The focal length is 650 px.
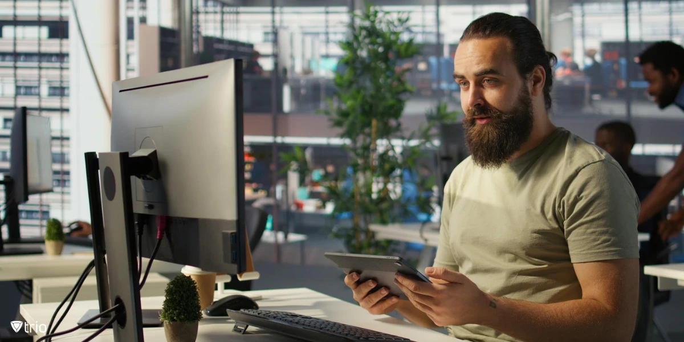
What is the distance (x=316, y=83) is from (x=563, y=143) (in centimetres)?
477

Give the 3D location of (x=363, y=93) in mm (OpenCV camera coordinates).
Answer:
(168, -591, 4945)

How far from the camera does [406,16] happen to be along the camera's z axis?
16.4ft

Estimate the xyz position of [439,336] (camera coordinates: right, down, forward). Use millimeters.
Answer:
(236, 400, 1565)

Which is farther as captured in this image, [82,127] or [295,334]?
[82,127]

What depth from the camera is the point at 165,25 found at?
5805 mm

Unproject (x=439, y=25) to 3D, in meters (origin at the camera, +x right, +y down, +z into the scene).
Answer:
(0.92, -1.38, 6.11)

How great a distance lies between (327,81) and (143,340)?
5.10 m

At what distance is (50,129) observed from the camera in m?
3.73

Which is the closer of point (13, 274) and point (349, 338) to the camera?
point (349, 338)

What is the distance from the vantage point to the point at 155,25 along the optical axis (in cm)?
572

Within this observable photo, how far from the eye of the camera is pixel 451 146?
3.66 metres

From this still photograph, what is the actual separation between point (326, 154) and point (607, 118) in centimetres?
259

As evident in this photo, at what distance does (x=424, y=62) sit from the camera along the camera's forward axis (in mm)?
6117

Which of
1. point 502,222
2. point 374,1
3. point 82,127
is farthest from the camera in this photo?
point 374,1

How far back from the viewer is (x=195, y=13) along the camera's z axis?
6035 millimetres

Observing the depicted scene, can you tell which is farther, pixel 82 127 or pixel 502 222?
pixel 82 127

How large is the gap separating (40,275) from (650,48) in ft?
11.4

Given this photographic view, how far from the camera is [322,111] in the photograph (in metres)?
5.04

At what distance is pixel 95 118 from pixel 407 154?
2.57m

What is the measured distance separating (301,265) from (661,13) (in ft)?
13.3

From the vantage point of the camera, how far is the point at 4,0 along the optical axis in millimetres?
5391

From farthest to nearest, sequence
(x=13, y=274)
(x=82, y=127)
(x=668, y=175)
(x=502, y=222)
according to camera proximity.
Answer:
(x=82, y=127) → (x=668, y=175) → (x=13, y=274) → (x=502, y=222)
